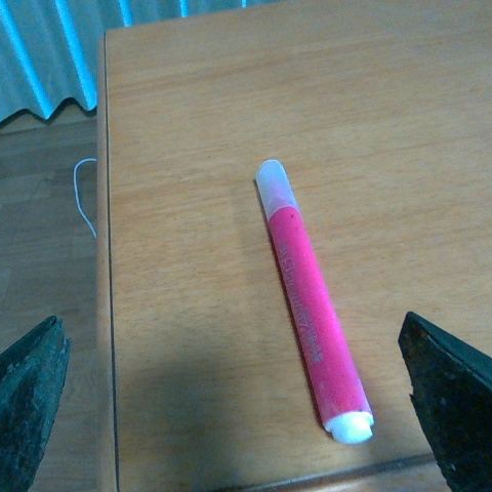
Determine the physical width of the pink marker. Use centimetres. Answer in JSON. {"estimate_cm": 1.5}
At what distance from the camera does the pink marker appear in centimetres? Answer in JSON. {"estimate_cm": 12.8}
